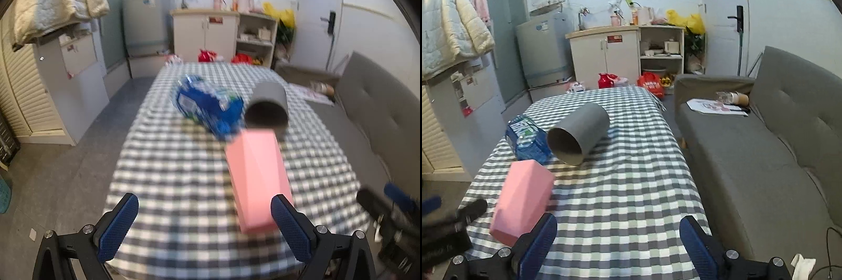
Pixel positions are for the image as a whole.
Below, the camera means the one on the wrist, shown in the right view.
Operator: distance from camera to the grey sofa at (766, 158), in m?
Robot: around 0.545 m
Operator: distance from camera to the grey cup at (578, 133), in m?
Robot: around 0.247 m
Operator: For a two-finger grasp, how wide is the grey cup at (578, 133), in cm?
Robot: around 6.5 cm
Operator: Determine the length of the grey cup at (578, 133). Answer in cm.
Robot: around 11.4 cm
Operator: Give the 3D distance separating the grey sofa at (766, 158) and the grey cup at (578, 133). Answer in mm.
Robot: around 709 mm
